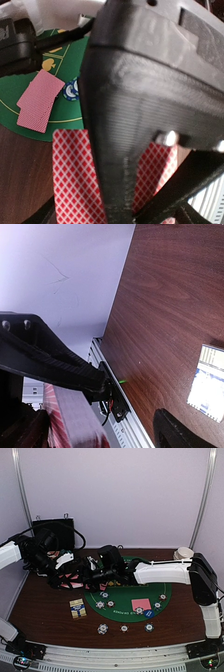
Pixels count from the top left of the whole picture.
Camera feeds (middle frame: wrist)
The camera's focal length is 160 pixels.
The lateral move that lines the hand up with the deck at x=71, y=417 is 1.2cm to the left.
